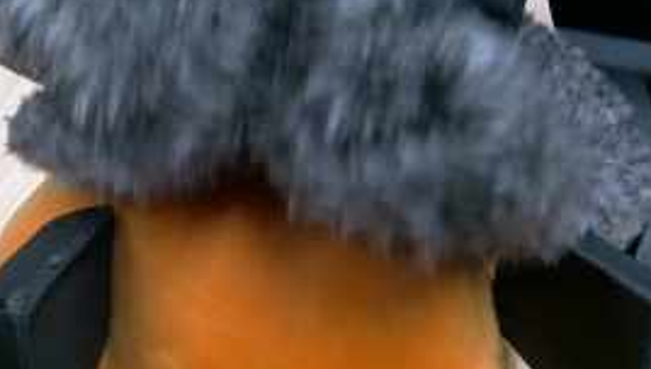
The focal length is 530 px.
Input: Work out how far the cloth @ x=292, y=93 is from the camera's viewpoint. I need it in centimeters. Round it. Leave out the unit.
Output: 6
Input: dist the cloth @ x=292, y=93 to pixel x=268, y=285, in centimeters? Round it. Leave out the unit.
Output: 3
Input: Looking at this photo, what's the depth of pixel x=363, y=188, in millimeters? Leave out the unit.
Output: 63
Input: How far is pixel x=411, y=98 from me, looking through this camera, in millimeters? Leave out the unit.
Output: 64
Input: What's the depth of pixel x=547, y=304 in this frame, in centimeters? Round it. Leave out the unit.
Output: 8
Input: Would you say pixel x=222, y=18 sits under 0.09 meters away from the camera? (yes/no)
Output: yes
